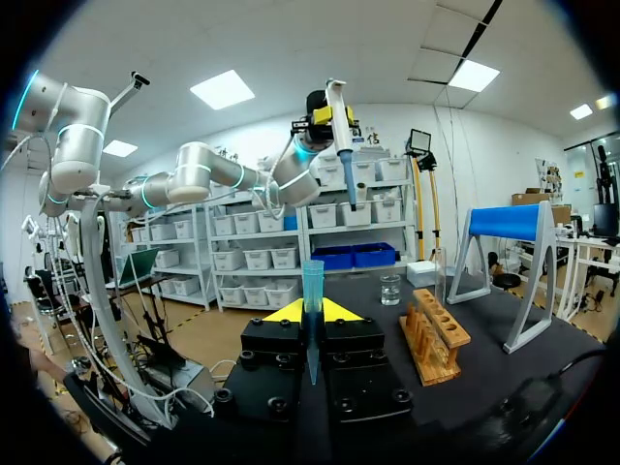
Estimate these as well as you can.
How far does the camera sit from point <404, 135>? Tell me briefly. It's 2.40 meters away.
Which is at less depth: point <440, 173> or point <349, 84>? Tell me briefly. Point <349, 84> is in front.
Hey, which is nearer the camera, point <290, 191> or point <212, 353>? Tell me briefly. It's point <290, 191>.
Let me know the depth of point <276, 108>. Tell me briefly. Depth: 2.49 meters.
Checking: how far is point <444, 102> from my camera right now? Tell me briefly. Somewhere near 2.16 meters.
